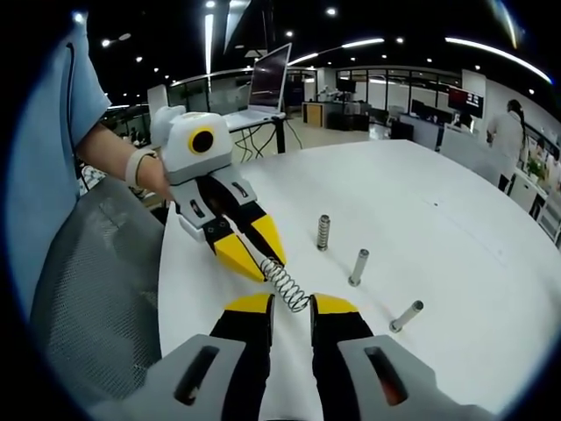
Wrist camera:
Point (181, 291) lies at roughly 0.21 m from the camera.
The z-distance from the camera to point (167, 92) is 4.12 m.
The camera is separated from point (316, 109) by 4.39 m.
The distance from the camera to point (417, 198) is 0.37 m.
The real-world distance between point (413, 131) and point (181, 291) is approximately 4.70 m.
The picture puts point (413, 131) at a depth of 3.23 m.
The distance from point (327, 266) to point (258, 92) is 0.68 m.
